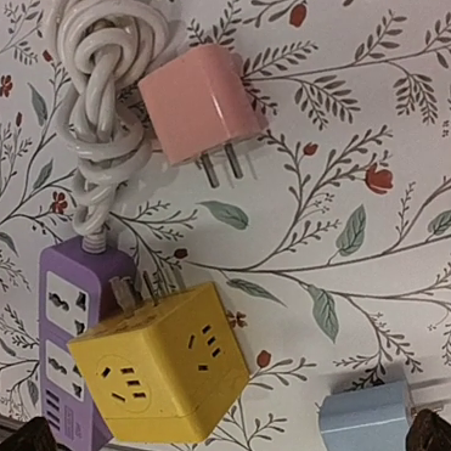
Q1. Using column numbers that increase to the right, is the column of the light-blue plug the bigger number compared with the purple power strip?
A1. yes

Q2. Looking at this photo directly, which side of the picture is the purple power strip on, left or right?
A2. left

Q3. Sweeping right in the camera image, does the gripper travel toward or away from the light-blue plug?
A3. toward

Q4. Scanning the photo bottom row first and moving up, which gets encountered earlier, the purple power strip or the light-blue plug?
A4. the light-blue plug

